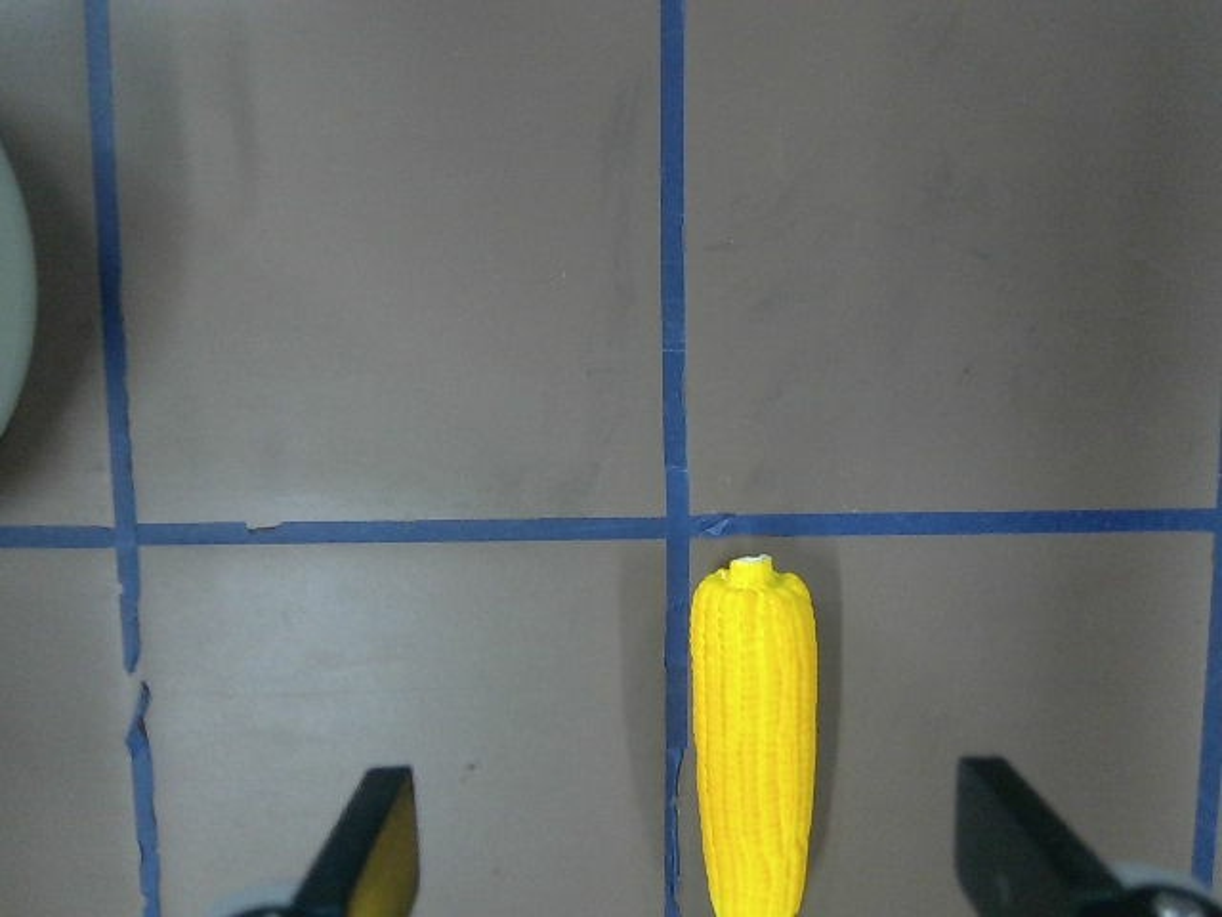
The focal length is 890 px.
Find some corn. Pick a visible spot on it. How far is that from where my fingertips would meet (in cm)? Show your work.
Where the fingertips would meet: at (681, 780), depth ≈ 16.0 cm
Corn: at (753, 612), depth ≈ 34.5 cm
Ahead = object depth − fingertip depth = 34.5 − 16.0 = 18.5 cm
Right of the fingertips ≈ 4.2 cm
Down from the fingertips ≈ 0.1 cm
Distance = √(ahead² + right² + down²) = √(18.5² + 4.2² + 0.1²) = 19.0 cm
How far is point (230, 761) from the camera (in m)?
0.401
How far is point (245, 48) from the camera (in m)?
0.367
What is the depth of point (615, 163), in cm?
36.8
